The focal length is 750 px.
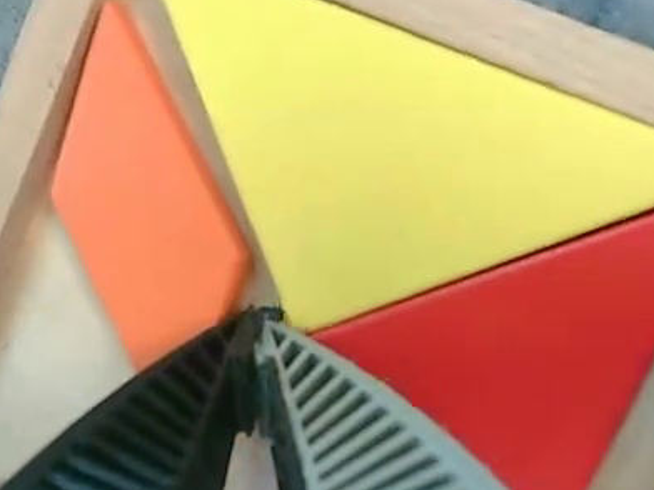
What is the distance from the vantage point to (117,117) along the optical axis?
0.401ft

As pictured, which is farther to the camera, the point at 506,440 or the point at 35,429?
the point at 35,429

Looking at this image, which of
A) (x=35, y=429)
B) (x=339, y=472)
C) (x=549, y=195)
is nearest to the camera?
(x=339, y=472)

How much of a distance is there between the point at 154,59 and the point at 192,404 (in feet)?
0.197

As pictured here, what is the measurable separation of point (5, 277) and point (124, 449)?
0.053 m

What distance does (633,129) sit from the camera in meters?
0.112

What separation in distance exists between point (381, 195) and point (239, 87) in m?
0.029

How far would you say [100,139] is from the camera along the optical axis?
123 mm

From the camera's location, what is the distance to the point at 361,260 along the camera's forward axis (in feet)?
0.389

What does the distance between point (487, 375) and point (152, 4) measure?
8.2cm

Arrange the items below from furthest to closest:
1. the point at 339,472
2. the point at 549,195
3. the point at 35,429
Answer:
1. the point at 35,429
2. the point at 549,195
3. the point at 339,472

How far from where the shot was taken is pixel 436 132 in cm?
11.6

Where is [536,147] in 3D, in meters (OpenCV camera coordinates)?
(0.031, -0.015, 0.114)

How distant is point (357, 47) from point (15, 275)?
73mm

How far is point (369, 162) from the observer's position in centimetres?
11.8

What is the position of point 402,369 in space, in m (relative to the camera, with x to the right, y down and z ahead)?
(0.012, 0.019, 0.118)

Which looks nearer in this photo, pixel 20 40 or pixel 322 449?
pixel 322 449

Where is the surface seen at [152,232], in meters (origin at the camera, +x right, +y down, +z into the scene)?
(-0.029, -0.002, 0.122)

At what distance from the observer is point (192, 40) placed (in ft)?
0.395

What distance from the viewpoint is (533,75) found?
11.4 centimetres

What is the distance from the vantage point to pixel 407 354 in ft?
0.385
